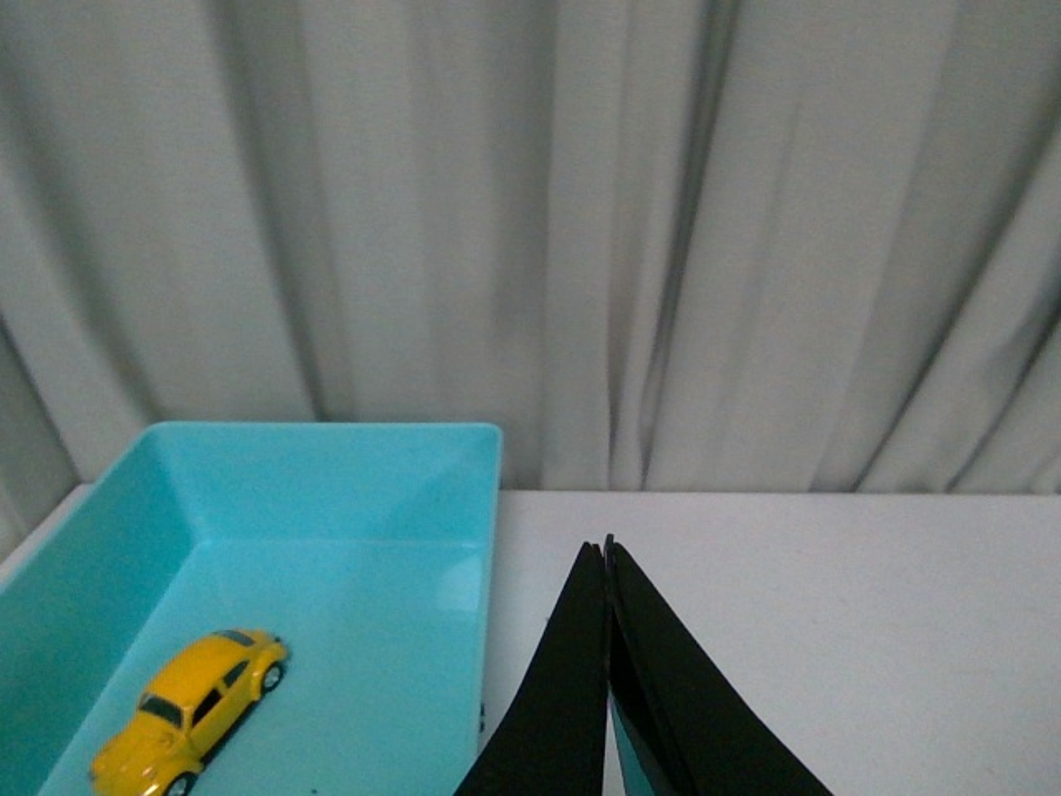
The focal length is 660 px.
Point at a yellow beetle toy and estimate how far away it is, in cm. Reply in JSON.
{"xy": [188, 708], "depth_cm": 33.4}
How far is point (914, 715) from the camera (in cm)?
38.8
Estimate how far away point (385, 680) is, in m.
0.395
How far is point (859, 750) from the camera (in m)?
0.370
